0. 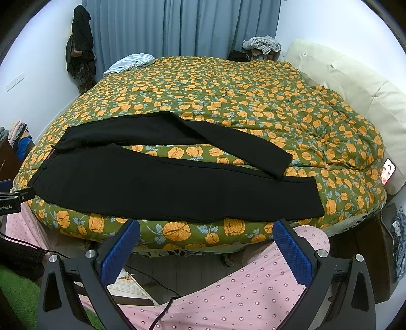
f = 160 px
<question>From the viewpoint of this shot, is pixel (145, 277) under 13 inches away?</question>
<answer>no</answer>
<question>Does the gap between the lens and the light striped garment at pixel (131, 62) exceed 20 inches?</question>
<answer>yes</answer>
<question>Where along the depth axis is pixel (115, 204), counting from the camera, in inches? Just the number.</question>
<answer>11.1</answer>
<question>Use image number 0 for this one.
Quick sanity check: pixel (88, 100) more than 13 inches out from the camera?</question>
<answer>yes</answer>
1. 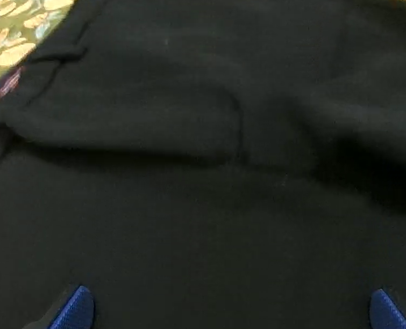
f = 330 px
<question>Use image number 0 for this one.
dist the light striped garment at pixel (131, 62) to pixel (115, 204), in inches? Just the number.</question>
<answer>54.9</answer>
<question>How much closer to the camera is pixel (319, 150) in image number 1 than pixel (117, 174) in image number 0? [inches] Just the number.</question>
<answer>8.1</answer>
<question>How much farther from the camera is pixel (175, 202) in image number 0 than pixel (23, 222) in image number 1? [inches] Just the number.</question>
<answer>7.2</answer>
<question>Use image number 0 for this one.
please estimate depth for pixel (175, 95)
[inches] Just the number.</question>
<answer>25.8</answer>
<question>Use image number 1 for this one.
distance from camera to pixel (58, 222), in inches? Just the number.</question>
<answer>4.7</answer>
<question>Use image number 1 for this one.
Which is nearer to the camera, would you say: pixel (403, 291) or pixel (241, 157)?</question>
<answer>pixel (403, 291)</answer>
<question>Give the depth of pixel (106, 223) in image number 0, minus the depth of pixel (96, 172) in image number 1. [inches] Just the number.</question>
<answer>4.9</answer>
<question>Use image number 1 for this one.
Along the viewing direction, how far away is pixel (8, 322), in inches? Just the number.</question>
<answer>3.7</answer>
